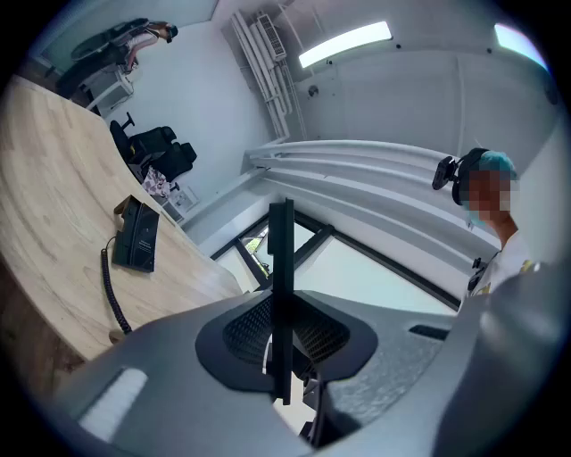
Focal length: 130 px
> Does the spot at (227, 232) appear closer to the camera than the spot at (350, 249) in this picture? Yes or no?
No
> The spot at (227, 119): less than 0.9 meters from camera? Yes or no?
No
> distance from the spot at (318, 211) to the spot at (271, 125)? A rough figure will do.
~2.4 meters
